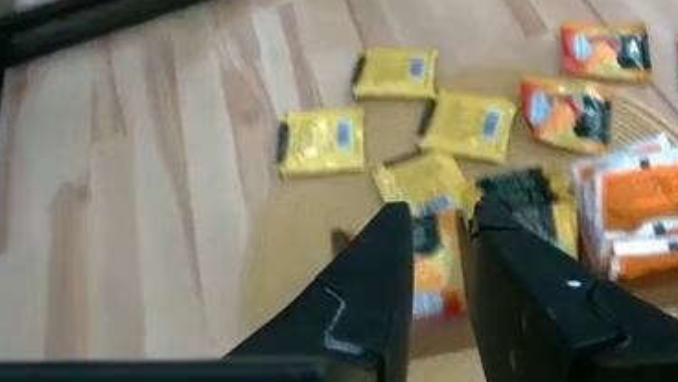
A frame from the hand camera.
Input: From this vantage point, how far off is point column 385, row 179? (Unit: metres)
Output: About 0.48 m.
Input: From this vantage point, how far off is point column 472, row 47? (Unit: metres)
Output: About 0.54 m.
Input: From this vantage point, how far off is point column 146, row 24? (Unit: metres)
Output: About 0.66 m.
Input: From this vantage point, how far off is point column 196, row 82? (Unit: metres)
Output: About 0.60 m.
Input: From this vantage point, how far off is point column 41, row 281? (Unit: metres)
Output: About 0.51 m.
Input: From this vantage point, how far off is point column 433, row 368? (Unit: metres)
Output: About 0.40 m.
